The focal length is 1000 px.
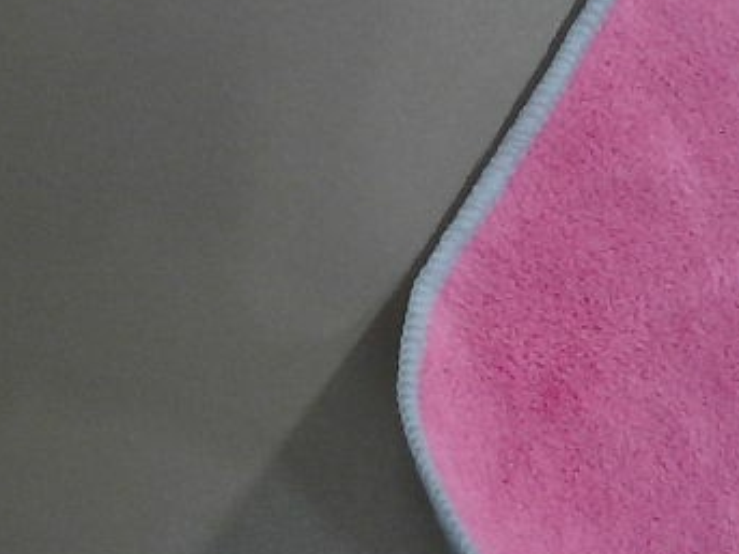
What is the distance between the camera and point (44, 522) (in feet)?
0.684

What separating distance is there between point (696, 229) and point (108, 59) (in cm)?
14.8

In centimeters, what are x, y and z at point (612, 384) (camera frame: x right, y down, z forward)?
(6.0, 2.7, 24.5)

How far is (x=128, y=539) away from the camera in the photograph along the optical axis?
0.704 feet

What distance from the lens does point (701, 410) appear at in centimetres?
25.6

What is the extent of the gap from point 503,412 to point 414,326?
0.100ft

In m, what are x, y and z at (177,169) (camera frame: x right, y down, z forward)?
(-0.040, -0.023, 0.212)

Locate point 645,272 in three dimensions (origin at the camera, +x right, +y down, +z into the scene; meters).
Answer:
(0.069, -0.001, 0.247)

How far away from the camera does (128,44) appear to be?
20.6cm

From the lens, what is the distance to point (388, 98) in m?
0.226

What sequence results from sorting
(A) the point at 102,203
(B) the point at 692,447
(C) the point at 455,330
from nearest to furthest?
(A) the point at 102,203 < (C) the point at 455,330 < (B) the point at 692,447

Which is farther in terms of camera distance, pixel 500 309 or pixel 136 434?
pixel 500 309

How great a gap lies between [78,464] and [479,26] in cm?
13.0

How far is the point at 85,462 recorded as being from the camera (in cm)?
21.0

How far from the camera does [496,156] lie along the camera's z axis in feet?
0.763

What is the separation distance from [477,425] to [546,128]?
2.83 inches

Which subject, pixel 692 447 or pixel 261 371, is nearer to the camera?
pixel 261 371

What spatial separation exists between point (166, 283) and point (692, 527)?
14.7cm

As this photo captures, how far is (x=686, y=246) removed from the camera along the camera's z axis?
251mm

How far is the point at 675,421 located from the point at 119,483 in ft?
0.443

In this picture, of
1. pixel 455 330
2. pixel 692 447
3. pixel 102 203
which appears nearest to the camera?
pixel 102 203

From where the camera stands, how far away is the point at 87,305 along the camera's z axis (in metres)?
0.208

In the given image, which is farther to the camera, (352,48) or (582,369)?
(582,369)
